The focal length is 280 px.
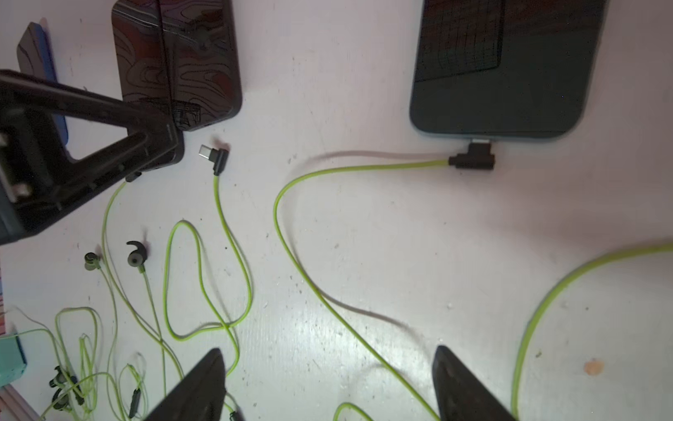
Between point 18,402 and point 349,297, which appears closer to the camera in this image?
point 349,297

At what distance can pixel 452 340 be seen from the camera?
0.514 ft

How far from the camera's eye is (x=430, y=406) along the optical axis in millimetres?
165

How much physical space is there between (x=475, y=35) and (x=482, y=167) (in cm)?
6.0

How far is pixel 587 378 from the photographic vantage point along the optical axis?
0.132m

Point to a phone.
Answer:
(506, 43)

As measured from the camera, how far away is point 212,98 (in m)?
0.212

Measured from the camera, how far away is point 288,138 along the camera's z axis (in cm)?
19.1

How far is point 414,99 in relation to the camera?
0.485 feet

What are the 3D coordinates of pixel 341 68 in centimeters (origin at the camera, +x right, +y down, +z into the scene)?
(0.2, -8.2, 17.0)

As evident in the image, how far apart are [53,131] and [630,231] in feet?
0.909

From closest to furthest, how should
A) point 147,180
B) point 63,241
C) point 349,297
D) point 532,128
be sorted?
point 532,128, point 349,297, point 147,180, point 63,241

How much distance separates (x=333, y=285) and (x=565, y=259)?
4.88 inches

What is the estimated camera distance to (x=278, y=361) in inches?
8.37

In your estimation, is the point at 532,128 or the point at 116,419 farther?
the point at 116,419

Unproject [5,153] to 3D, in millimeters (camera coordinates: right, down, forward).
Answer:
(-147, -24, 119)

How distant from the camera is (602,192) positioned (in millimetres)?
124

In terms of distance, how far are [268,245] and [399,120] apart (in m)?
0.123

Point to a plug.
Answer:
[474,159]
